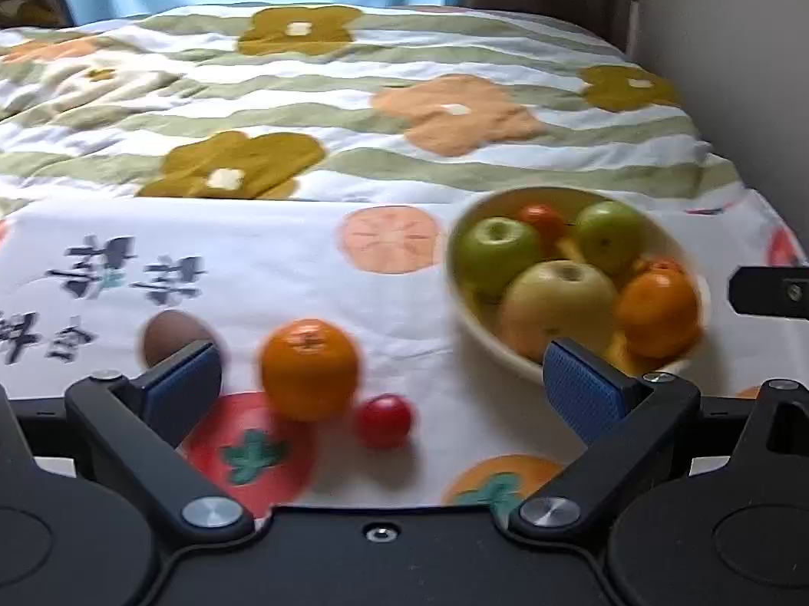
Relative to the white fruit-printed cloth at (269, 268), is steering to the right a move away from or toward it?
away from

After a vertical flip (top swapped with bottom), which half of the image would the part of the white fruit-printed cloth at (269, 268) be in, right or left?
left

